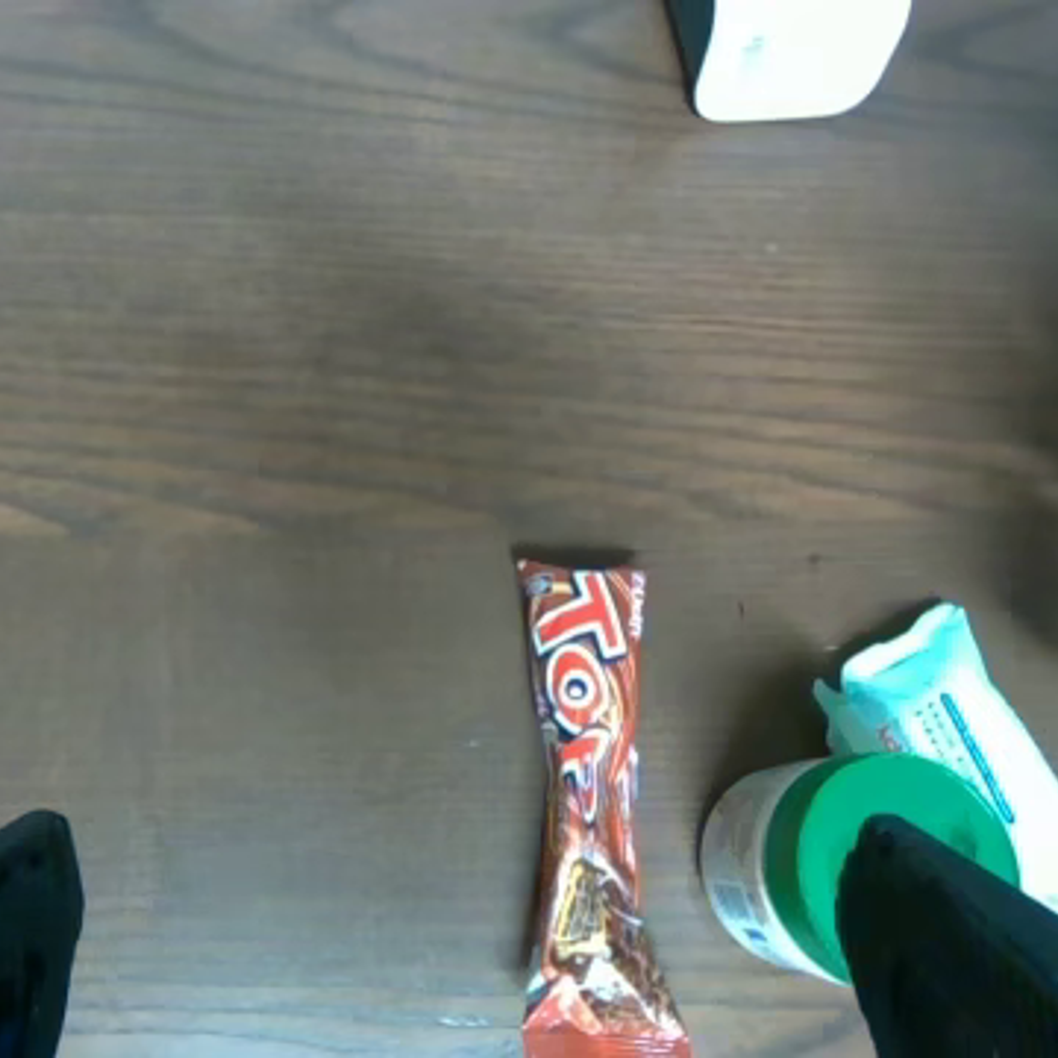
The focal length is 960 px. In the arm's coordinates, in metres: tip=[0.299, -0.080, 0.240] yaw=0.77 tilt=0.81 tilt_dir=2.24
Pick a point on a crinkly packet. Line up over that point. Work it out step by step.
Crinkly packet: pixel (601, 1009)
Spot straight below the gripper: (369, 870)
Error right in the image ~ 0.071 m
Error up in the image ~ -0.040 m
Image right, in the arm's axes = (cos(yaw), sin(yaw)) = (cos(0.77), sin(0.77)) = (0.718, 0.696)
Image up, in the arm's axes = (-sin(yaw), cos(yaw)) = (-0.696, 0.718)
Move = error right * image right + error up * image up = 0.071 * (0.718, 0.696) + (-0.040) * (-0.696, 0.718) = (0.079, 0.021) m
Goal = tip + move = (0.299, -0.080) + (0.079, 0.021) = (0.378, -0.059) m
Length of the move = sqrt(0.079**2 + 0.021**2) = 0.082 m
Already lined up (within 0.02 m)? 0.082 >= 0.02, so no
